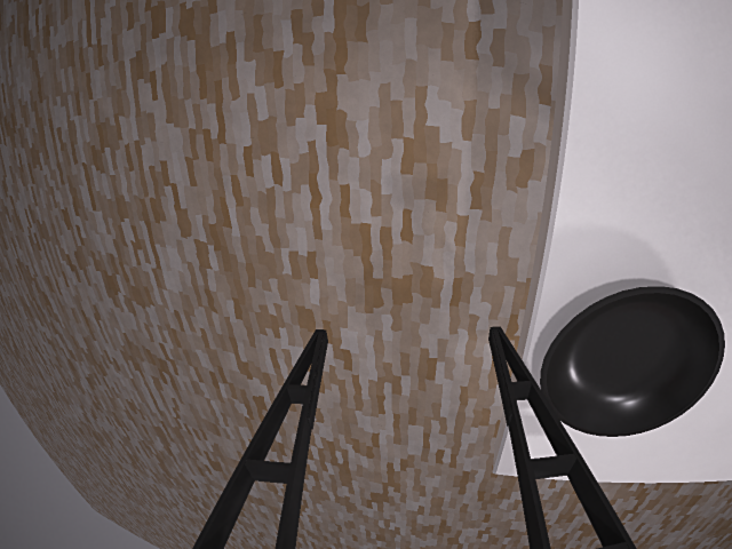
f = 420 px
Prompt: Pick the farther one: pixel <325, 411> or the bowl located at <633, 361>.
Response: pixel <325, 411>

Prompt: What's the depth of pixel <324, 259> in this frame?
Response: 108.8 centimeters

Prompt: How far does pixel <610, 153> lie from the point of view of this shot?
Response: 13.4 centimeters

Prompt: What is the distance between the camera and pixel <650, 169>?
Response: 13.1 centimeters

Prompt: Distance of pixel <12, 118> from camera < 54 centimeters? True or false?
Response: false

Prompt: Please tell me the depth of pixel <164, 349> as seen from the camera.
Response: 152.4 centimeters

